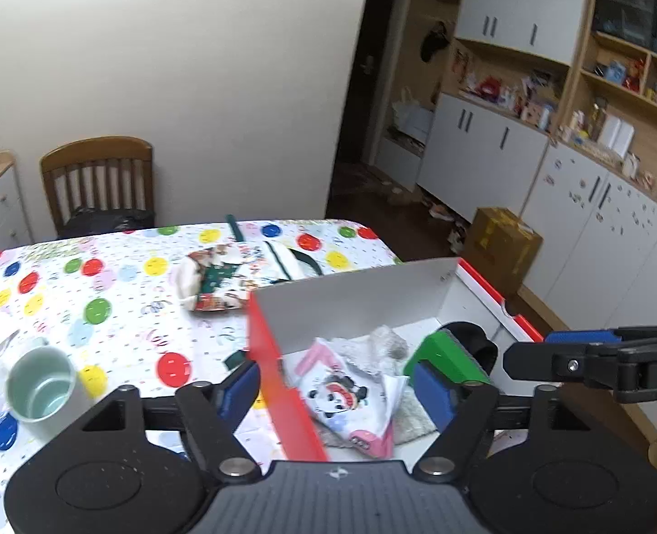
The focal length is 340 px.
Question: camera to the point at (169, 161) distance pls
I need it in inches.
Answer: 43.1in

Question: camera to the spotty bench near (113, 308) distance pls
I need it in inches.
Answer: 15.5in

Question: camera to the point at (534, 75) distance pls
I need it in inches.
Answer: 70.8in

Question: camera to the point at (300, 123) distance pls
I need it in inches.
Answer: 48.4in

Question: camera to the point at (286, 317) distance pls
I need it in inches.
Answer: 13.8in

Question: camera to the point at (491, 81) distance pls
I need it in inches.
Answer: 82.8in

